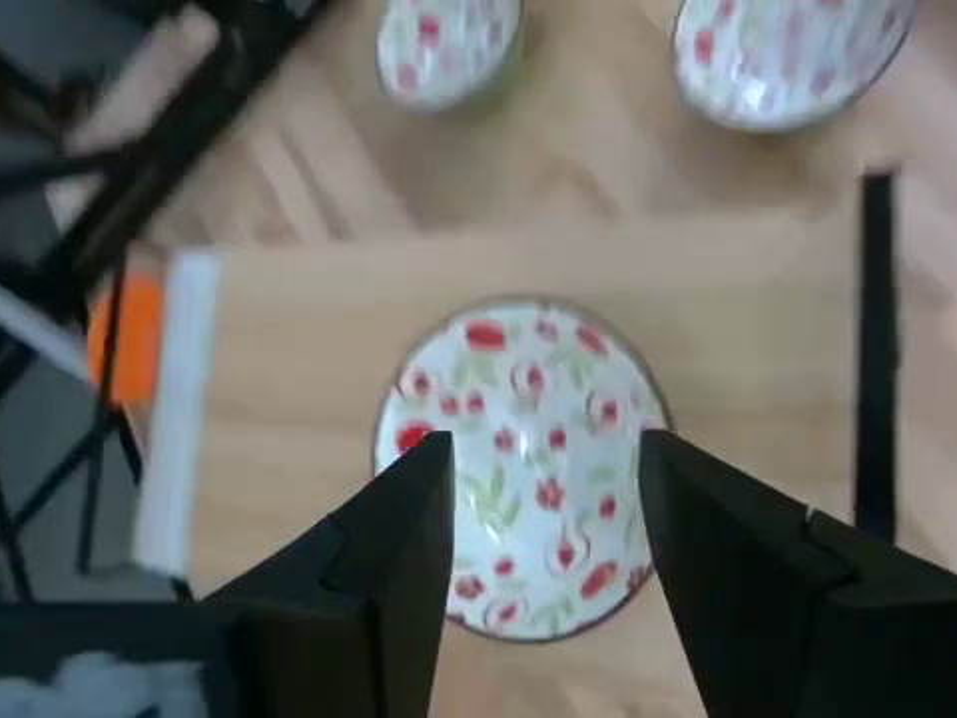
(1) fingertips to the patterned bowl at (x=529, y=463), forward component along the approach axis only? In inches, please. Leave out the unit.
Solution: 4.9
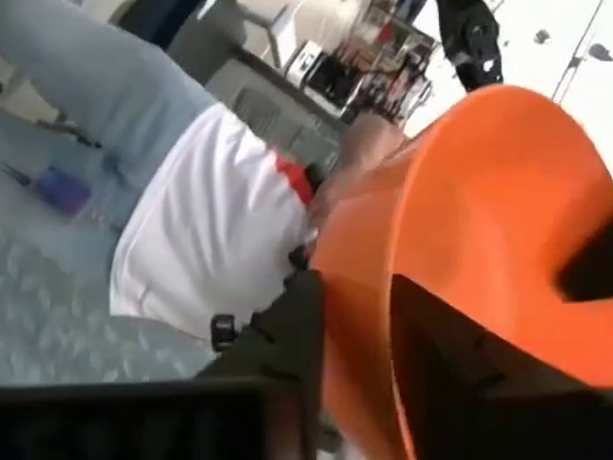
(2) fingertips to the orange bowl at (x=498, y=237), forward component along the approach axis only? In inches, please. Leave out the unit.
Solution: 2.3
